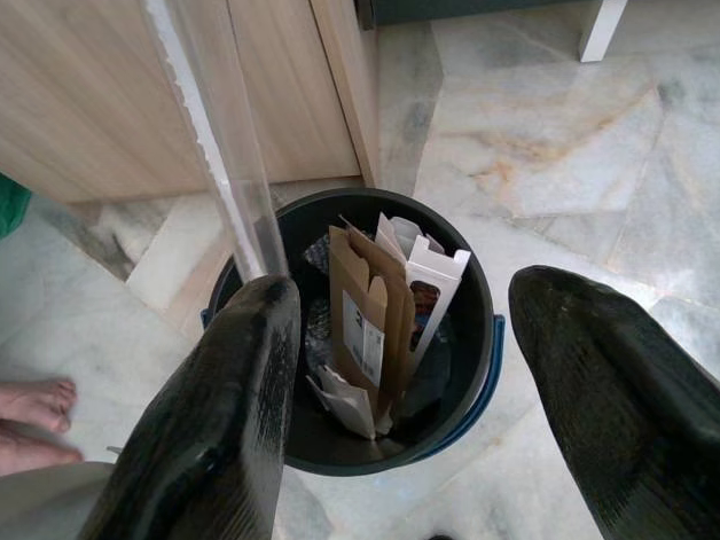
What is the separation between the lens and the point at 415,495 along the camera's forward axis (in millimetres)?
654

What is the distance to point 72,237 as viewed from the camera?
0.91 metres

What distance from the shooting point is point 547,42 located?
0.86 m

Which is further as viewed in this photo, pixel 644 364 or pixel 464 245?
pixel 464 245

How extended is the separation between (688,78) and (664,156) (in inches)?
6.48

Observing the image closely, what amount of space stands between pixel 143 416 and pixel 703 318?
2.671 ft

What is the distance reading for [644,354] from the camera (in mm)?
63

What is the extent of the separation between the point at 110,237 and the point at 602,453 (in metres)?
0.98

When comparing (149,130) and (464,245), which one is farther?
(149,130)

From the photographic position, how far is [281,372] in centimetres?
7.7

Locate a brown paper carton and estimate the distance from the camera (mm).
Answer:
[366, 317], 545 mm

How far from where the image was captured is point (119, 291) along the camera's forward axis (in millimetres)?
854

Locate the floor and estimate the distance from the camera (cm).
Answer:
(545,146), 80.2 cm

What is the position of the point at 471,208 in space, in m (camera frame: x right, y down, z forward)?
(0.188, -0.106, 0.788)

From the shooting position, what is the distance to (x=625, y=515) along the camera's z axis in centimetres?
6.6

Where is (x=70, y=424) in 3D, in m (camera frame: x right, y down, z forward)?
(-0.496, 0.265, 0.789)

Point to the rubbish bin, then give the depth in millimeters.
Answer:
(480, 341), 459 millimeters

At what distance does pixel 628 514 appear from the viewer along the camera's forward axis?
6.5 cm

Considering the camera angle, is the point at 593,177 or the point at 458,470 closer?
the point at 458,470

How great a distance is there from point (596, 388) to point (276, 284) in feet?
0.19

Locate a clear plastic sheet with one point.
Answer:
(222, 146)
